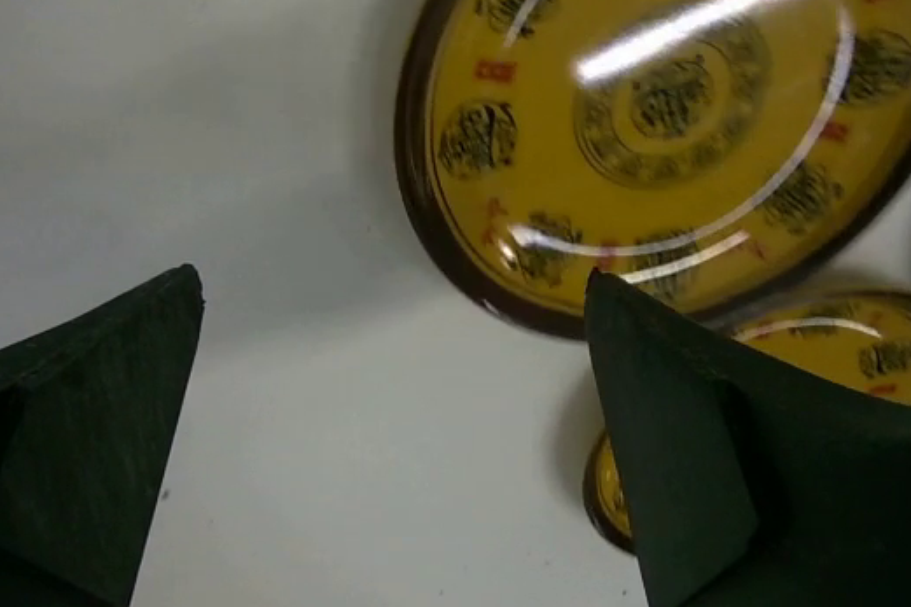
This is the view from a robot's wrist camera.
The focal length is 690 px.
In this image, would the amber-yellow plate seen at x=689, y=51 be right or left of the amber plate seen at x=889, y=345? left
To get the amber plate seen at x=889, y=345 onto the amber-yellow plate seen at x=689, y=51, is the required image direction down or up? up
do the fingertips overshoot the amber-yellow plate seen at x=689, y=51 when the gripper goes 9.2 cm forward? Return a boolean. true
